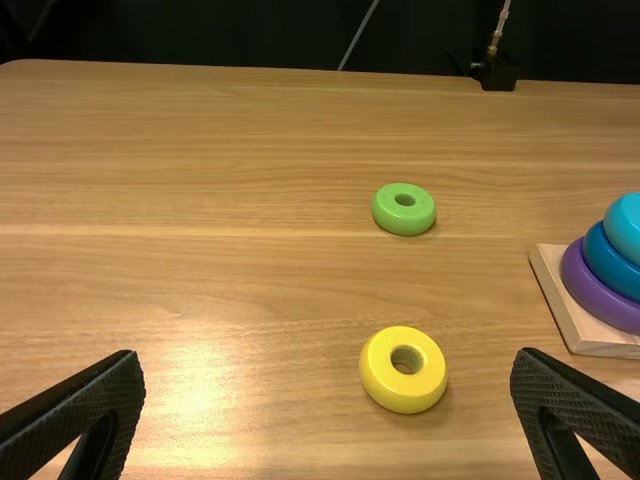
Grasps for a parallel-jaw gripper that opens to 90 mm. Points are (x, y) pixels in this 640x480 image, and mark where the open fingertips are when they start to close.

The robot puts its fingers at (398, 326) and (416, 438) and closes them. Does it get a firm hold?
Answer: Yes

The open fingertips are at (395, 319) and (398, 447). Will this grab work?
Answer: Yes

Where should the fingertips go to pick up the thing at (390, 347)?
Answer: [[343, 350], [459, 404]]

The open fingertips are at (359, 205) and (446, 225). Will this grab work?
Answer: Yes

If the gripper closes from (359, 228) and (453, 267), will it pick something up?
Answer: No

